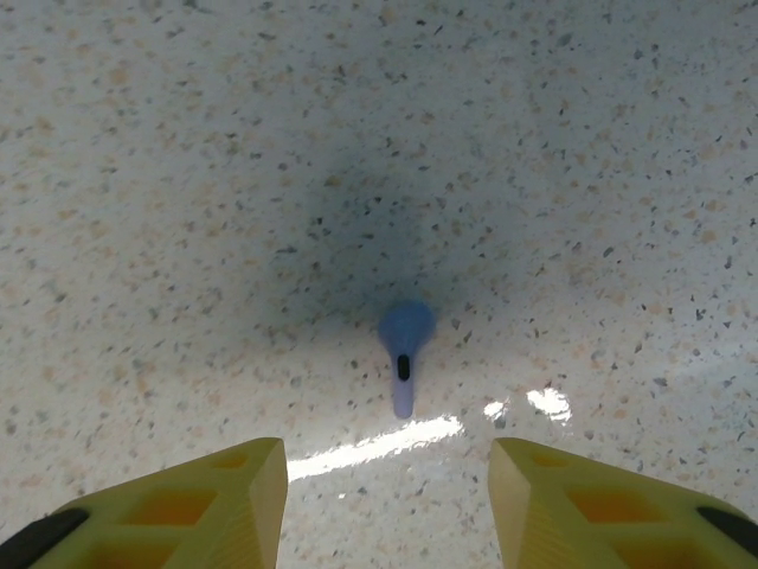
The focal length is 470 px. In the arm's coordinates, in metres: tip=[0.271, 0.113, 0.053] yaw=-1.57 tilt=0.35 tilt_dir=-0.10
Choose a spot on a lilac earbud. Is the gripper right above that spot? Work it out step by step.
Lilac earbud: at (408, 341)
Going straight down, the gripper lands at: (381, 391)
Error right in the picture ≈ 0.007 m
Error up in the picture ≈ 0.017 m
Picture right, in the arm's axes = (cos(yaw), sin(yaw)) = (cos(-1.57), sin(-1.57)) = (0.001, -1.000)
Picture up, in the arm's axes = (-sin(yaw), cos(yaw)) = (1.000, 0.001)
Move = error right × picture right + error up × picture up = 0.007 × (0.001, -1.000) + 0.017 × (1.000, 0.001) = (0.017, -0.007) m
Goal = tip + move = (0.271, 0.113) + (0.017, -0.007) = (0.288, 0.106) m
Distance to move = √(0.017² + (-0.007)²) = 0.018 m
Lined up (within 0.02 m)? 0.018 < 0.02, so yes
